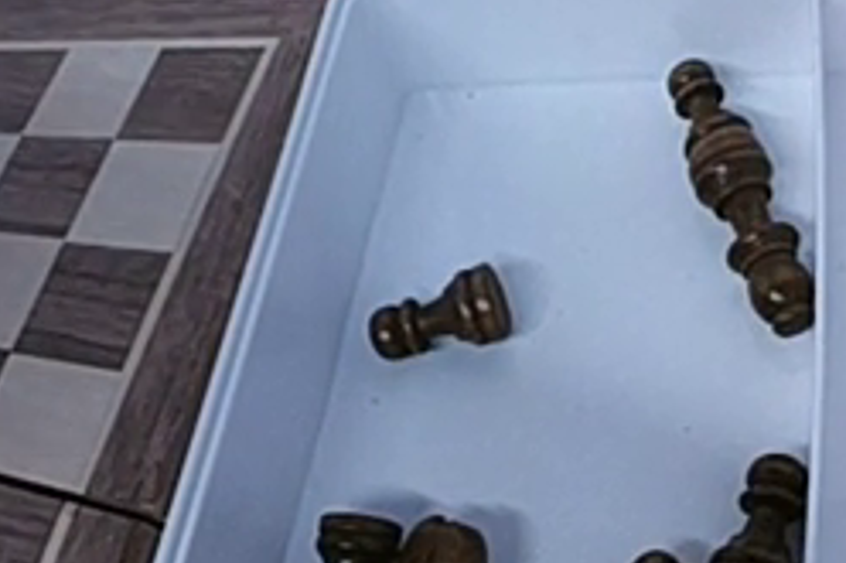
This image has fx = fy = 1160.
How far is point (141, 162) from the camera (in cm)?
26.7
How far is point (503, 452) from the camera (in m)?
0.216
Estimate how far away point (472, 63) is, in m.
0.271
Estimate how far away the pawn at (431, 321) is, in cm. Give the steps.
True size ≈ 2.8 cm
Endpoints: (373, 341), (505, 297)
Size in the image = √((505 - 373)² + (341 - 297)²) = 139 px
Distance from the camera = focal length × true size / size in the image = 1160 × 2.8 / 139 = 23.4 cm
